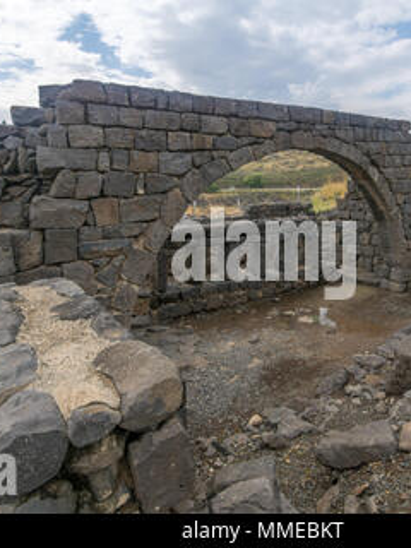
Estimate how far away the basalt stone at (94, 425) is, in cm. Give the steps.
Edge pixels: (67, 421), (120, 421)
Actual size ≈ 25.3 cm
Size in the image = 120 - 67 = 53 px
Focal length ≈ 410 px
Depth = focal length × actual size / size in the image = 410 × 25.3 / 53 = 195.7 cm
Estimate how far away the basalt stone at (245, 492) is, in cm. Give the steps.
Edge pixels: (210, 502), (280, 502)
Actual size ≈ 39.4 cm
Size in the image = 280 - 210 = 70 px
Depth = focal length × actual size / size in the image = 410 × 39.4 / 70 = 230.8 cm
